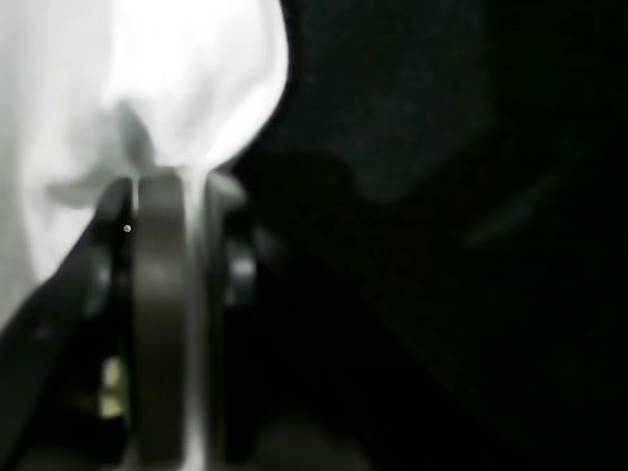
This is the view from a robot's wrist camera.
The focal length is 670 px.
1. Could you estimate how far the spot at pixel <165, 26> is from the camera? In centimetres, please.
11.2 cm
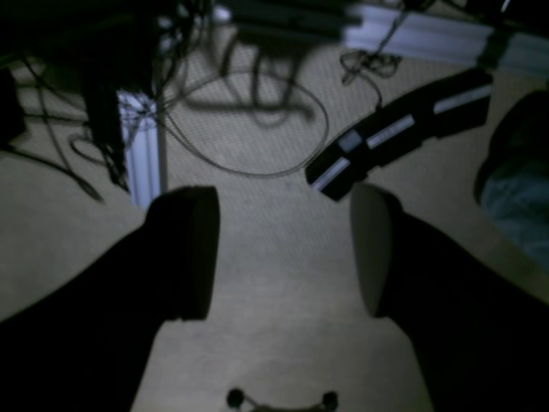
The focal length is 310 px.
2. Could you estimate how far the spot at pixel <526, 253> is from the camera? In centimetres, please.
52.5 cm
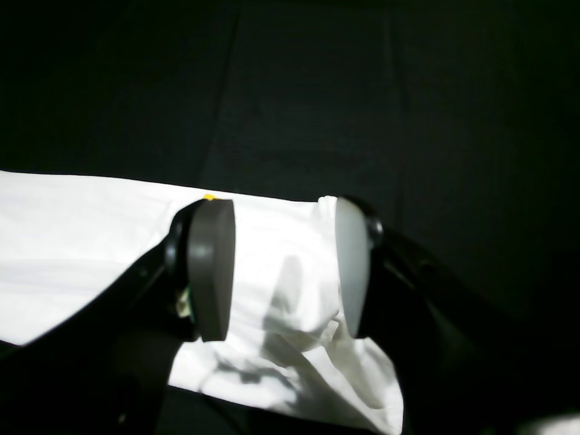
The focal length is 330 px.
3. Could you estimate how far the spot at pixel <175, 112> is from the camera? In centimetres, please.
41.3 cm
